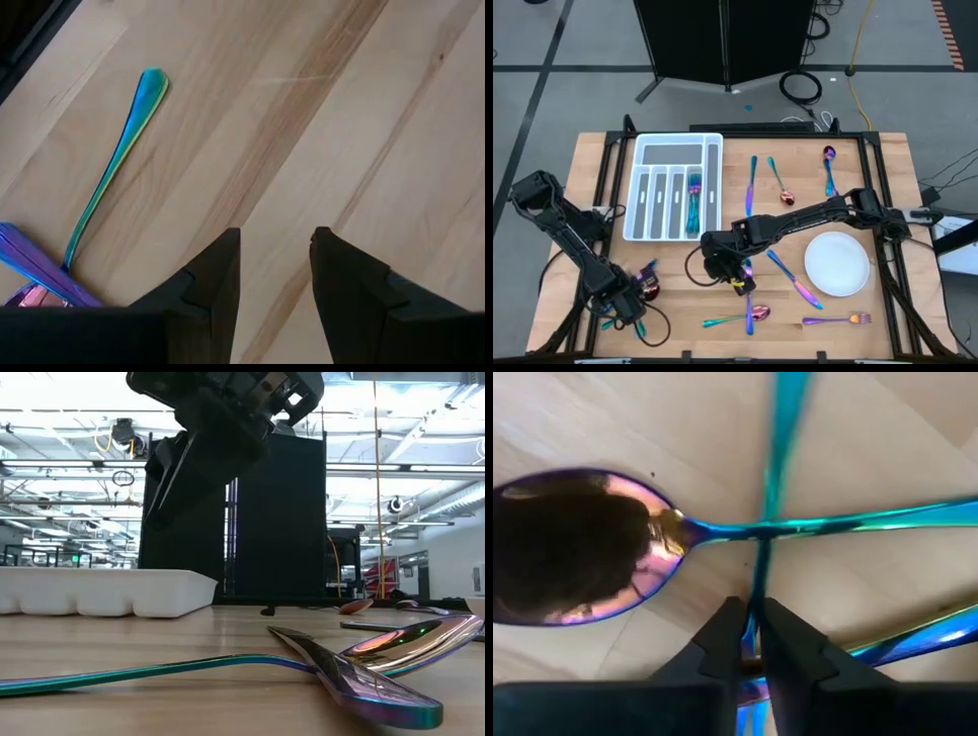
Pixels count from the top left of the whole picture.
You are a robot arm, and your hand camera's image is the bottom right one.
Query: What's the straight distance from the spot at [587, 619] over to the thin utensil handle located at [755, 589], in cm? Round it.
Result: 5 centimeters
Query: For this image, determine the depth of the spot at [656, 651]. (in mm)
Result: 106 millimeters
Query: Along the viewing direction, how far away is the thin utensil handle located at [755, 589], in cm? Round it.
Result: 10 centimeters
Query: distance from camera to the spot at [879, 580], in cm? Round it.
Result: 11 centimeters
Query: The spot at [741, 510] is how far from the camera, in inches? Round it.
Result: 4 inches
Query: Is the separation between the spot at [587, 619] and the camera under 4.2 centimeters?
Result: Nope
